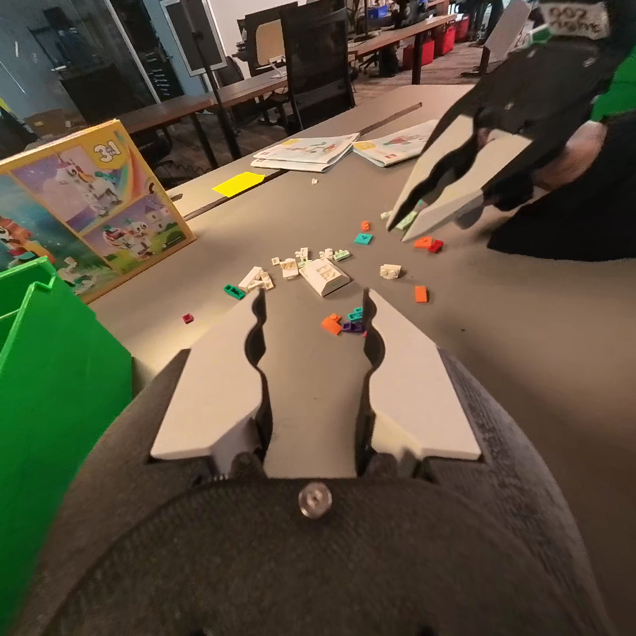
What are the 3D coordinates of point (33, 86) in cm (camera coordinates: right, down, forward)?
(-403.6, -329.2, 379.2)

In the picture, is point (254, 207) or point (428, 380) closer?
point (428, 380)

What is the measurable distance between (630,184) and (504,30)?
4626 millimetres

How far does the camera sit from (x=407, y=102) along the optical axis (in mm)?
609

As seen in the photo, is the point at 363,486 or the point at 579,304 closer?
the point at 363,486

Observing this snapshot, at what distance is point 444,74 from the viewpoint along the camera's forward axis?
3.831 m

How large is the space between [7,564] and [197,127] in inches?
106.89

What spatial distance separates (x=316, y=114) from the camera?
1918 millimetres

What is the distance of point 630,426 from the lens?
144 millimetres

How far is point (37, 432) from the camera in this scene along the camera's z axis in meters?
0.122

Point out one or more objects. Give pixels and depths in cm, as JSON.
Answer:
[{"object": "large white sloped brick", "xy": [325, 275], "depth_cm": 25.3}, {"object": "yellow toy box", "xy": [86, 213], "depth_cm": 28.3}, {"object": "grey table", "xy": [516, 344], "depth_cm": 18.7}, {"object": "yellow note", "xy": [239, 183], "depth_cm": 48.5}, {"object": "green bin", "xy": [51, 378], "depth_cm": 14.3}]

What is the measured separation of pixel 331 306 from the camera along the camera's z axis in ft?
0.803

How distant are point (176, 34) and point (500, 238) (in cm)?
217.6

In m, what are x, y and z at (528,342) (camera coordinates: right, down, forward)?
(0.147, 0.017, 0.186)

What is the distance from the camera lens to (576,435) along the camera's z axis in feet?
0.480

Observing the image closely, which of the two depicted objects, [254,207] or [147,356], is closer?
[147,356]

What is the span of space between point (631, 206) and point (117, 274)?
49.7 cm

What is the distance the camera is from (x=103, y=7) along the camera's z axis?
12.690ft
